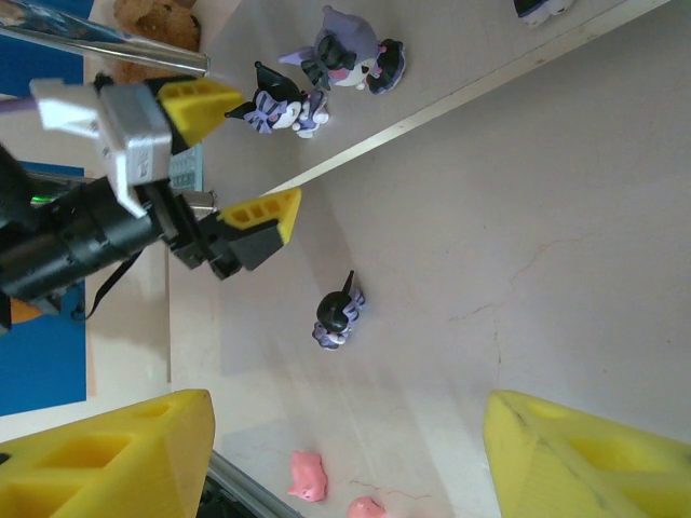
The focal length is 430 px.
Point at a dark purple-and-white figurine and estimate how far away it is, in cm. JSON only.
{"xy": [339, 308], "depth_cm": 34.8}
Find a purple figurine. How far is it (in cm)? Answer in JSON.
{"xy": [347, 56], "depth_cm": 21.6}
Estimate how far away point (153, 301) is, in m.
0.818
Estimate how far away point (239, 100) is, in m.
0.336
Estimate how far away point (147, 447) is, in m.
0.066
